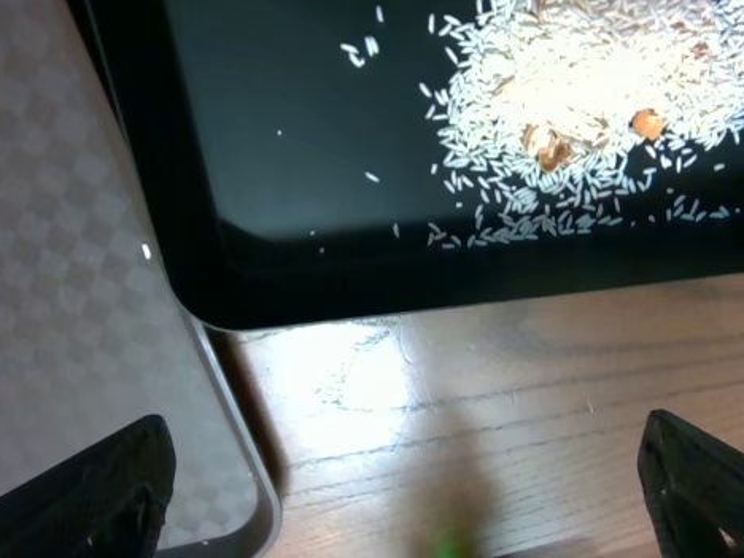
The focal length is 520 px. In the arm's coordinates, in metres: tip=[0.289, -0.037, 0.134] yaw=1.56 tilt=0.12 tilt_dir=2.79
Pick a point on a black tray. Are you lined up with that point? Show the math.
Black tray: pixel (229, 78)
Where the gripper would land: (384, 247)
Error right in the picture ≈ -0.062 m
Error up in the picture ≈ 0.071 m
Picture right, in the arm's axes = (cos(yaw), sin(yaw)) = (cos(1.56), sin(1.56)) = (0.011, 1.000)
Picture up, in the arm's axes = (-sin(yaw), cos(yaw)) = (-1.000, 0.011)
Move = error right × picture right + error up × picture up = -0.062 × (0.011, 1.000) + 0.071 × (-1.000, 0.011) = (-0.072, -0.061) m
Target = tip + move = (0.289, -0.037) + (-0.072, -0.061) = (0.217, -0.098) m
Distance to move = √((-0.072)² + (-0.061)²) = 0.094 m
Lined up (within 0.02 m)? 0.094 ≥ 0.02, so no
